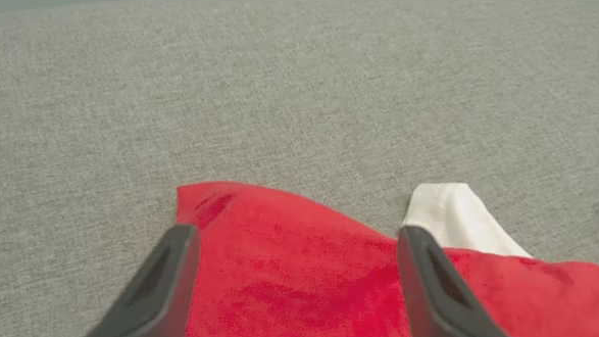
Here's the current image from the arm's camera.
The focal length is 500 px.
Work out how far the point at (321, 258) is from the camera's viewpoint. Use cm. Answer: I'd say 15.9cm.
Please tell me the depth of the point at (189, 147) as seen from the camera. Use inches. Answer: The point at (189, 147) sits about 9.1in away.
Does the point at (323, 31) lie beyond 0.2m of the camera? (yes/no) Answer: Yes.
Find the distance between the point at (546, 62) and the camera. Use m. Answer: Close to 0.338m.
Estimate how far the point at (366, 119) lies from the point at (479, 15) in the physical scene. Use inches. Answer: I'd say 6.1in.
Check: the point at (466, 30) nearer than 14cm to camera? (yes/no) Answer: No.
